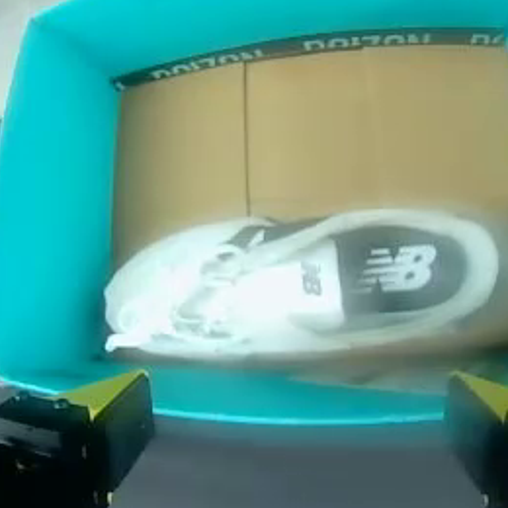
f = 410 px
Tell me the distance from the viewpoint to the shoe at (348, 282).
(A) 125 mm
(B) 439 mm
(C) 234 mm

C

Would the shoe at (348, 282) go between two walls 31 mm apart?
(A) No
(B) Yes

A

